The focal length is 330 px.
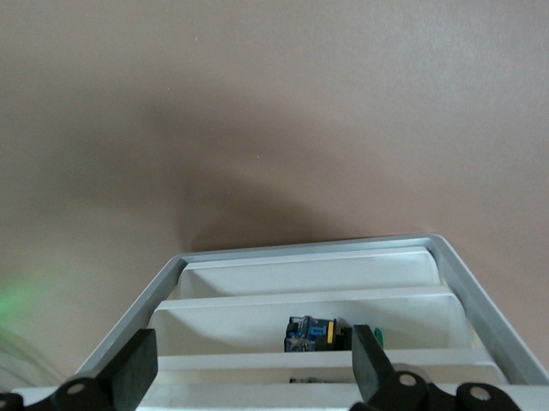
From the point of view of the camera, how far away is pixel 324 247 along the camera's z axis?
336 mm

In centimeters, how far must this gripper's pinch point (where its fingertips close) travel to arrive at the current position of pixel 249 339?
13.5

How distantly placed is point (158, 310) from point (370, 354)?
219 millimetres

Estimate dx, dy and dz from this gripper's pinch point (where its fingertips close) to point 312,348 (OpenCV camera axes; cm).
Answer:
(3.7, 4.3, 8.6)

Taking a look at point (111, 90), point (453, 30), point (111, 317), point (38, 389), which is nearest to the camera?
point (38, 389)

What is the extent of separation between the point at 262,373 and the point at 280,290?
0.124 metres

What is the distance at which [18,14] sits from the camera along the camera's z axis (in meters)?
0.302

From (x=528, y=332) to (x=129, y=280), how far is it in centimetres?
45.7

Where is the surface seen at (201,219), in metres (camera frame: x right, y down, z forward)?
(-0.082, 0.011, 0.359)

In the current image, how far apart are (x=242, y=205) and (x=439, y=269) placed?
195mm

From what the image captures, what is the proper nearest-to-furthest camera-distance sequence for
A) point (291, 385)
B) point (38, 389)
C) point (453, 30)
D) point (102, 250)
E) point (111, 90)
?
point (291, 385) → point (38, 389) → point (453, 30) → point (111, 90) → point (102, 250)

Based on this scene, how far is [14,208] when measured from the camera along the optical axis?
0.390m

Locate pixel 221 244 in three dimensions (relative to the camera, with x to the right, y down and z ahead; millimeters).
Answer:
(-61, 39, 367)

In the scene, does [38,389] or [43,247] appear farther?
[43,247]

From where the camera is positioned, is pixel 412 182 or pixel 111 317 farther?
pixel 111 317

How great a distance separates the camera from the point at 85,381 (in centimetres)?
10.6

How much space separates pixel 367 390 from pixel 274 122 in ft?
0.781

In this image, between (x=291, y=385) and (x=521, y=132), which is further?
(x=521, y=132)

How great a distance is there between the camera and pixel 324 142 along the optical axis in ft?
1.007

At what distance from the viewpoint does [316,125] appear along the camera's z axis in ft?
0.990

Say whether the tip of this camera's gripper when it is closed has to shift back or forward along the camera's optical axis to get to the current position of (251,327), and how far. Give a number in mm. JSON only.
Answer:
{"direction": "forward", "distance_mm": 121}

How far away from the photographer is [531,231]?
31.0cm

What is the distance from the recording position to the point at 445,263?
0.279m

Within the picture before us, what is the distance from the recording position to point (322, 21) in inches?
10.59

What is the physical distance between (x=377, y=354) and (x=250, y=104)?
243 mm

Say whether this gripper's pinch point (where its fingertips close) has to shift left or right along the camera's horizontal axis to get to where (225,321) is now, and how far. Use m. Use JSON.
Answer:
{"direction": "left", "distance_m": 0.035}

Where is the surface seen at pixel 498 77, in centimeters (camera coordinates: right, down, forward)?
(17.9, -10.7, 26.6)
